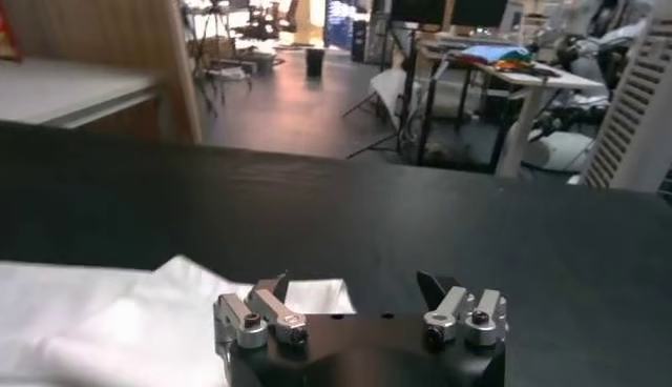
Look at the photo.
| proximity winner the point at (x=191, y=109) vs the shirt located at (x=126, y=314) | The shirt located at (x=126, y=314) |
| depth reading for the point at (x=81, y=185) | 48.6 centimeters |
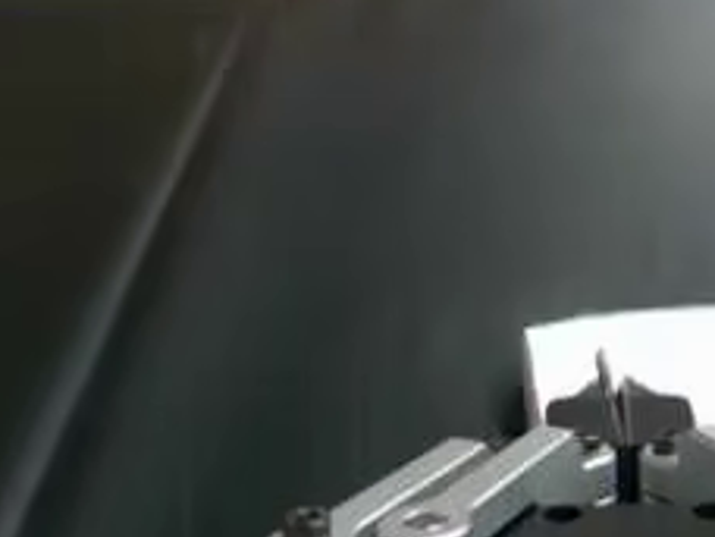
| proximity winner the point at (x=76, y=419) vs the point at (x=120, y=233) | The point at (x=76, y=419) |
| depth reading for the point at (x=622, y=89) | 44.6 centimeters |
